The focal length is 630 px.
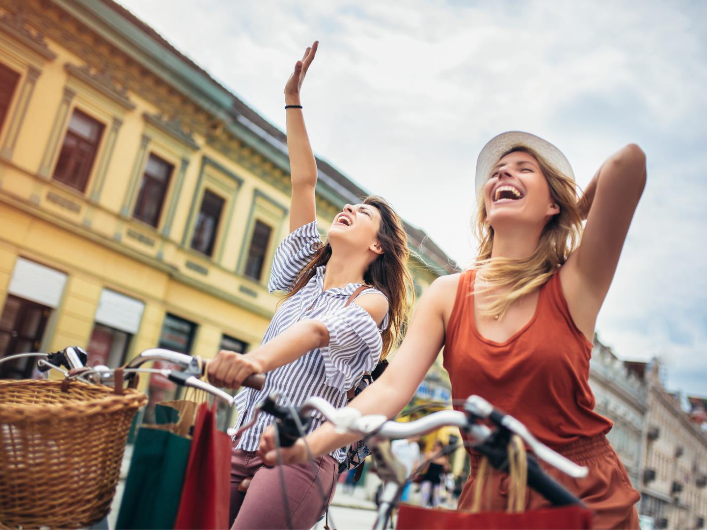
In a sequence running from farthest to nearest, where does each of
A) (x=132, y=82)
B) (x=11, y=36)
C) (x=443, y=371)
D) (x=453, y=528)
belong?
(x=443, y=371) > (x=132, y=82) > (x=11, y=36) > (x=453, y=528)

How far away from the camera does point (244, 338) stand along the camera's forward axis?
61.6 feet

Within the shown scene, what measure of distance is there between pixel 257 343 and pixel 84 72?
9.40 meters

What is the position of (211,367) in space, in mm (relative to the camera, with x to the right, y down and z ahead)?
(-381, 275, 1679)

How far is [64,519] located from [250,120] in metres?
17.5

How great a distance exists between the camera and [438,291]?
2.04m

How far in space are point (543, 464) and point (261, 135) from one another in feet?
58.4

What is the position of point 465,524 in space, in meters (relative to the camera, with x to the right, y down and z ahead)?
(0.22, 0.52, 1.25)

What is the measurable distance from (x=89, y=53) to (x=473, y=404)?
1475 centimetres

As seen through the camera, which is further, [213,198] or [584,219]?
[213,198]

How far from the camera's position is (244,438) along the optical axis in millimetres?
2327

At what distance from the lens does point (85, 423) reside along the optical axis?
159 centimetres

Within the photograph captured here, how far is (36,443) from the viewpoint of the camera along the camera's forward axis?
1.56 metres

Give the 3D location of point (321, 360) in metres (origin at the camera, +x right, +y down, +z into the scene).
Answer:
(-0.12, 0.37, 2.44)

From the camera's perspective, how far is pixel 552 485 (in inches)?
47.9

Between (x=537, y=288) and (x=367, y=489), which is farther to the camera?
(x=367, y=489)

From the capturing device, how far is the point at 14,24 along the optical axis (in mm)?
12235

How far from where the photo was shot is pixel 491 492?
129 centimetres

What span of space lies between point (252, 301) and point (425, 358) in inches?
681

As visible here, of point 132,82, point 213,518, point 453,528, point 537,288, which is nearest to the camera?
point 453,528

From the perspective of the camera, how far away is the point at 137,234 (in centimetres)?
1516

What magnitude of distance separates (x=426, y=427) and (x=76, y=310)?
45.1 feet

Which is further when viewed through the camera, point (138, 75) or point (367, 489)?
point (367, 489)
